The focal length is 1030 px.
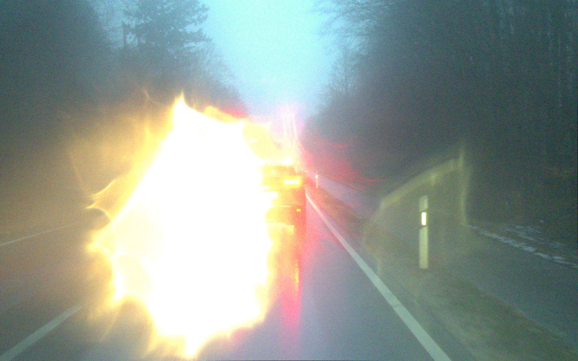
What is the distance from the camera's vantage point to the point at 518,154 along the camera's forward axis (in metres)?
45.5

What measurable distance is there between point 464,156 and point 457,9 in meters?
25.2

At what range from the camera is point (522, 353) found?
28.6ft

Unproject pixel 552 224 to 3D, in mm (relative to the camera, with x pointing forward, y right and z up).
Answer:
(33541, 8641, -1556)

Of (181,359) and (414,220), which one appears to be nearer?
(181,359)

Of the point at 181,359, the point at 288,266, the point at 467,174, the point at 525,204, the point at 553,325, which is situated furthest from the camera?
the point at 525,204

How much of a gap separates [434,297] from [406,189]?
3281 millimetres

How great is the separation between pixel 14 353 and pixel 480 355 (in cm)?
379

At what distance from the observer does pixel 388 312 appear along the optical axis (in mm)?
10716

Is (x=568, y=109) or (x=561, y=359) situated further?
(x=568, y=109)

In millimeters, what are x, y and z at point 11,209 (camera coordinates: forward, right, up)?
(39478, -10540, -1239)

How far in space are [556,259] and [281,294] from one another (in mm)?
5454

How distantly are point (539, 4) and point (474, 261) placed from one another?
19174 millimetres

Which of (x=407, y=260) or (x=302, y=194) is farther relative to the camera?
(x=302, y=194)

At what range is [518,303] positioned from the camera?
11.8 meters

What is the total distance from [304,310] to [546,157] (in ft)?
68.3

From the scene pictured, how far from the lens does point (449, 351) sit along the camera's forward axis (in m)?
8.29

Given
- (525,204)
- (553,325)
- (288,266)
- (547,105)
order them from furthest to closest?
(547,105)
(525,204)
(288,266)
(553,325)

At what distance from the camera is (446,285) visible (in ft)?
44.1

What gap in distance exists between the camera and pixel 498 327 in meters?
9.88

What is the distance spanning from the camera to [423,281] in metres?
13.8

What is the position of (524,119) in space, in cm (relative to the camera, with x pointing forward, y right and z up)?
(3879, 894, 214)

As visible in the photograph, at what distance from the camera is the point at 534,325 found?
10.2 m
